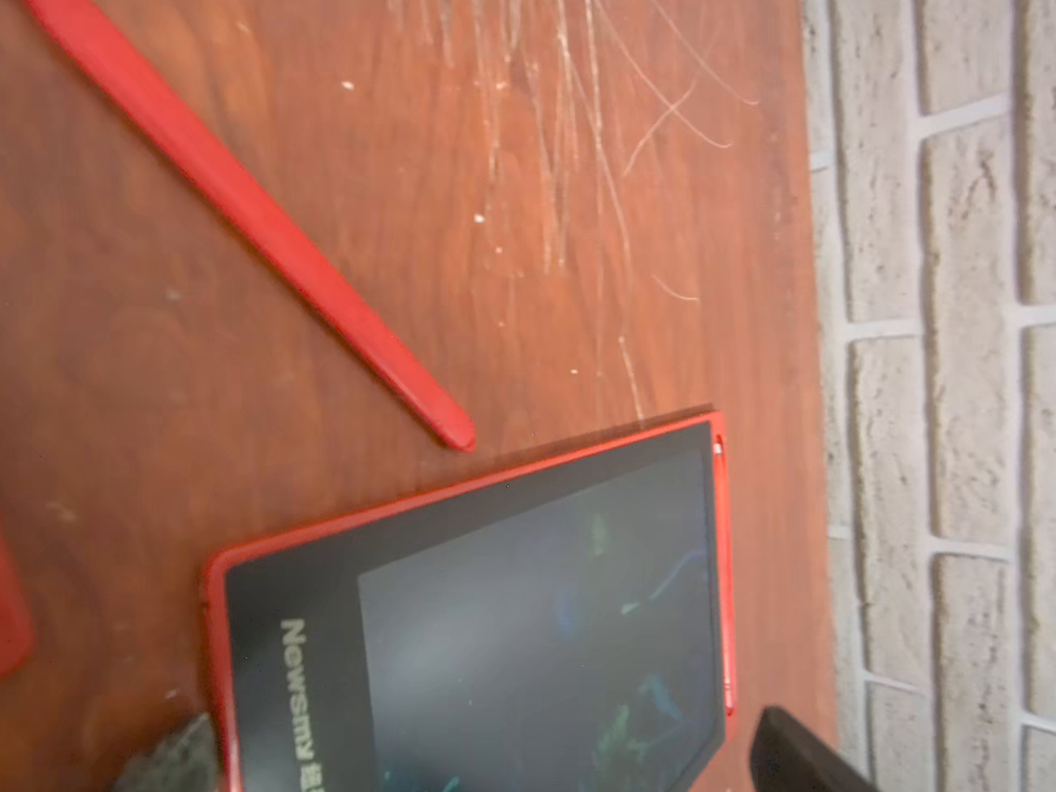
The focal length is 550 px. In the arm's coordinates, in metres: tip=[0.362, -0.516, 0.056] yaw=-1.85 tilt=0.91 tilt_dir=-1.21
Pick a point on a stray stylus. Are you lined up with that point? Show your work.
Stray stylus: at (227, 186)
Going straight down, the gripper lands at: (386, 672)
Error right in the picture ≈ -0.033 m
Error up in the picture ≈ 0.087 m
Picture right, in the arm's axes = (cos(yaw), sin(yaw)) = (cos(-1.85), sin(-1.85)) = (-0.276, -0.961)
Picture up, in the arm's axes = (-sin(yaw), cos(yaw)) = (0.961, -0.276)
Move = error right * picture right + error up * picture up = -0.033 * (-0.276, -0.961) + 0.087 * (0.961, -0.276) = (0.093, 0.008) m
Target = tip + move = (0.362, -0.516) + (0.093, 0.008) = (0.455, -0.508) m
Length of the move = sqrt(0.093^2 + 0.008^2) = 0.093 m
Lined up (within 0.02 m)? 0.093 >= 0.02, so no
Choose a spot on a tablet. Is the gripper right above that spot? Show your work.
Tablet: at (480, 659)
Going straight down, the gripper lands at: (386, 672)
Error right in the picture ≈ 0.029 m
Error up in the picture ≈ -0.005 m (as if seen from straight overhead; perspective puts the point's pixel above the landing spot)
Picture right, in the arm's axes = (cos(yaw), sin(yaw)) = (cos(-1.85), sin(-1.85)) = (-0.276, -0.961)
Picture up, in the arm's axes = (-sin(yaw), cos(yaw)) = (0.961, -0.276)
Move = error right * picture right + error up * picture up = 0.029 * (-0.276, -0.961) + (-0.005) * (0.961, -0.276) = (-0.013, -0.026) m
Target = tip + move = (0.362, -0.516) + (-0.013, -0.026) = (0.349, -0.542) m
Length of the move = sqrt((-0.013)^2 + (-0.026)^2) = 0.029 m
Lined up (within 0.02 m)? 0.029 >= 0.02, so no
